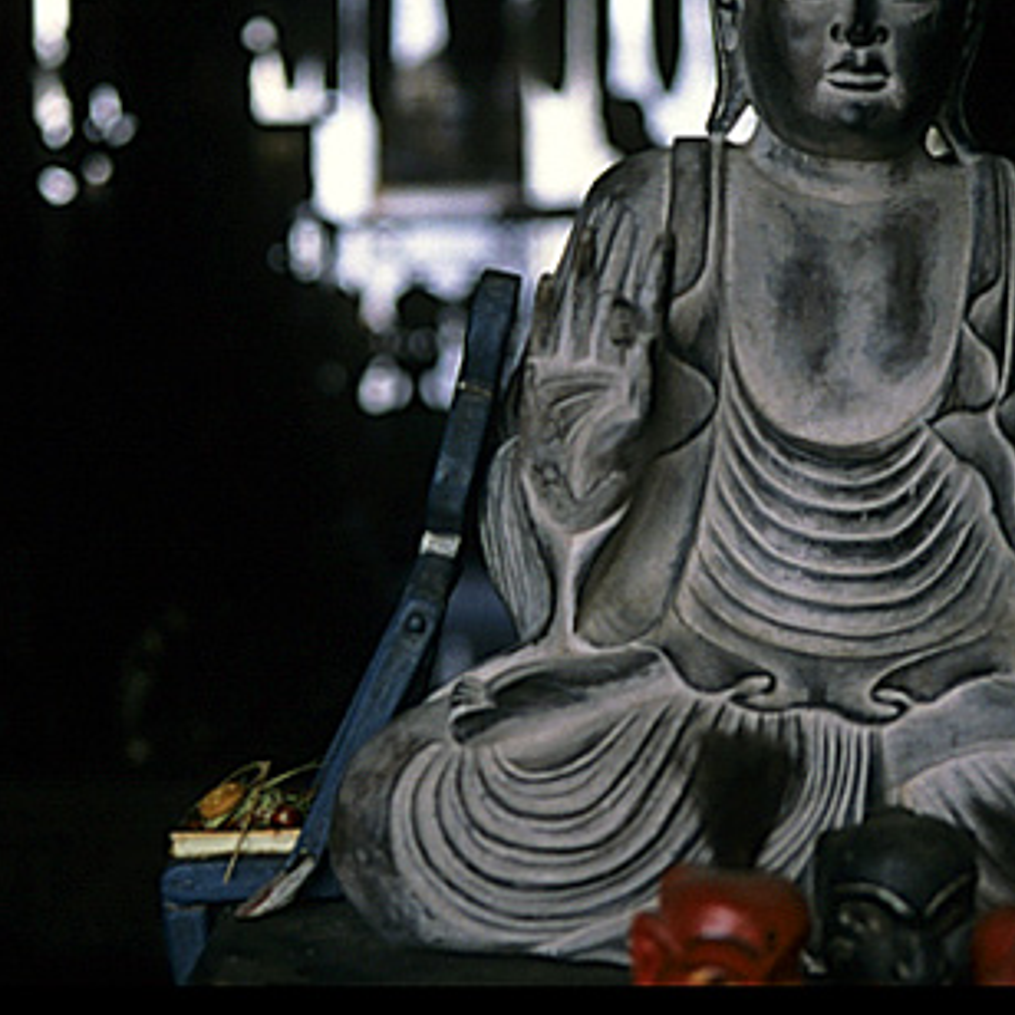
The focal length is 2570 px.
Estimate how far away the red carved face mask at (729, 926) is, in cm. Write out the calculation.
Edges: (631, 926), (809, 926)
True size ≈ 21.0 cm
Size in the image = 809 − 631 = 178 px
Depth = focal length × true size / size in the image = 2570 × 21.0 / 178 = 303.2 cm
